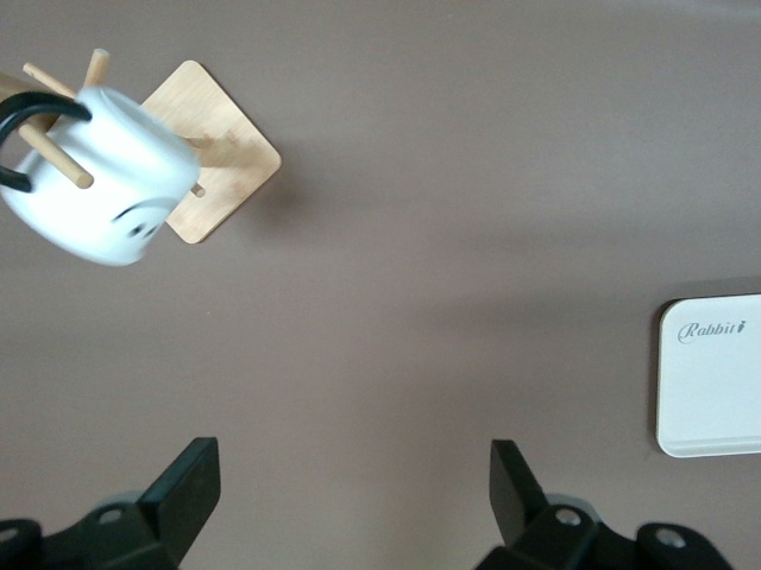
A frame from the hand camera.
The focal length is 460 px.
Alignment to the black handle located at (x=21, y=106), two components please: lateral and vertical. In mm, please. Roughly is fine. 187 left, 154 up
What horizontal-and-vertical displacement aligns the gripper with the cup located at (x=144, y=169)? In mm, please. Roughly is fine. 139 left, 127 up
How far away along the pointing direction is the cup located at (x=144, y=169) from the gripper fingertips? In mm, please. Roughly is fine. Just the number. 132
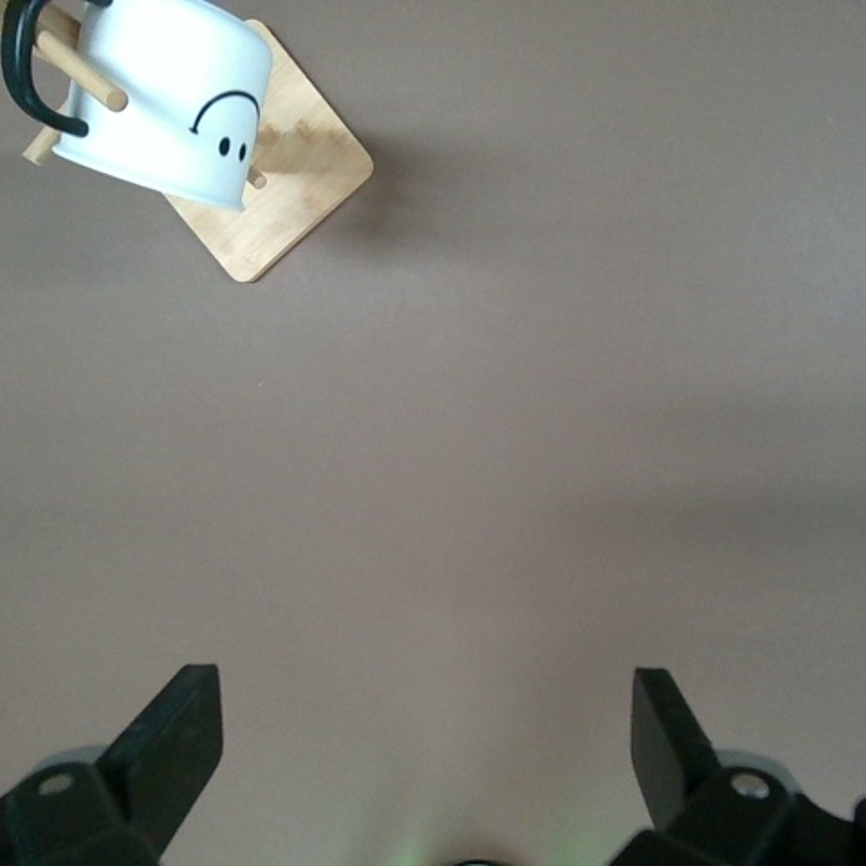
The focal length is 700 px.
Alignment to the cup located at (x=190, y=67), two components please: lateral and vertical. In mm, please. Roughly is fine. 117 left, 216 up
What horizontal-and-vertical displacement aligns the gripper with the black handle located at (x=18, y=36)? In mm, please. Roughly is fine. 179 left, 219 up
How far away along the pointing direction is the black handle located at (x=18, y=36) from the gripper fingertips? In mm, please. Roughly is fine. Just the number. 144
